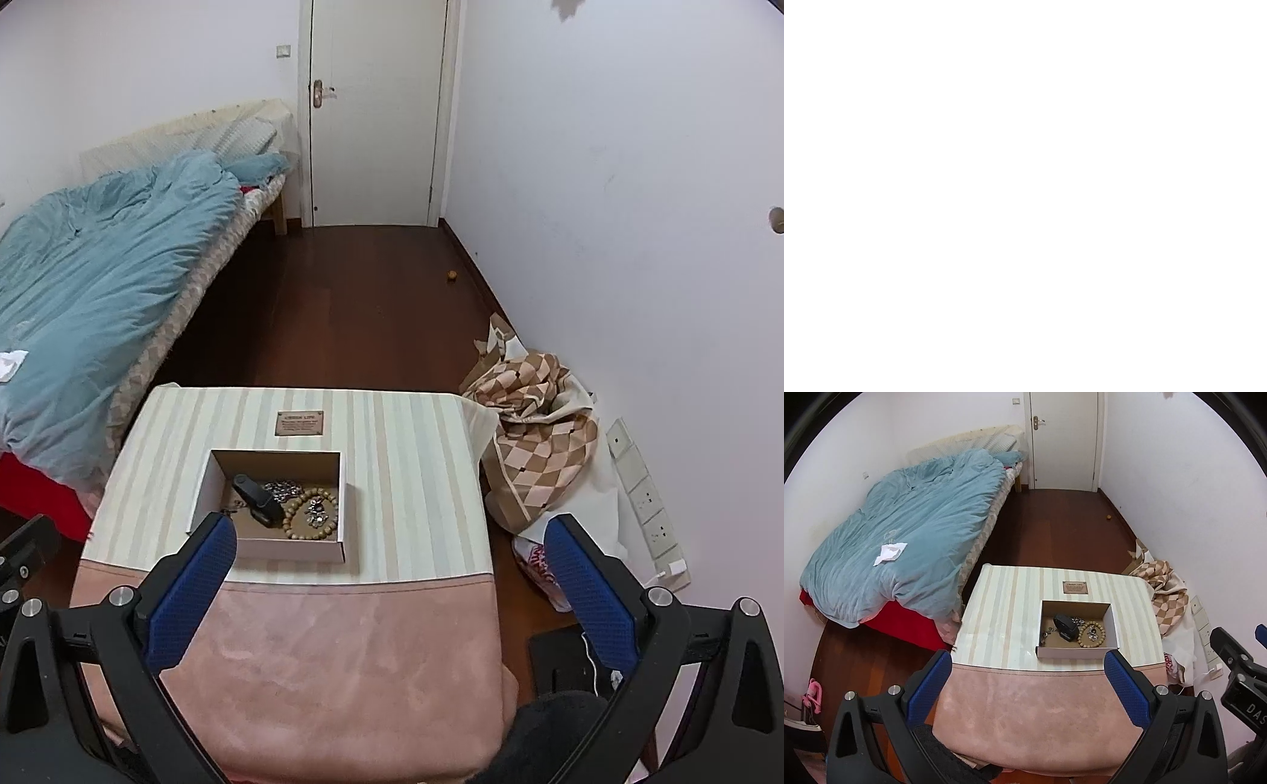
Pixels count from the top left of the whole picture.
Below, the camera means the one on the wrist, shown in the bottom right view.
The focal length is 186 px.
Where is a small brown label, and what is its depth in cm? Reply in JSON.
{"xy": [1076, 587], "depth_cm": 54.9}
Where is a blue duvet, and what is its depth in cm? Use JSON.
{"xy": [905, 536], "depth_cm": 49.8}
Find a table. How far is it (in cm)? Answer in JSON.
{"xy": [1004, 603], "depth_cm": 52.7}
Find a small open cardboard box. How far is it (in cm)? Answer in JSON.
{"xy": [1113, 630], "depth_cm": 39.0}
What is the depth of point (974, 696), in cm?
36.9
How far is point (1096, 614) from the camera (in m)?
0.462
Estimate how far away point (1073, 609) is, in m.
0.457
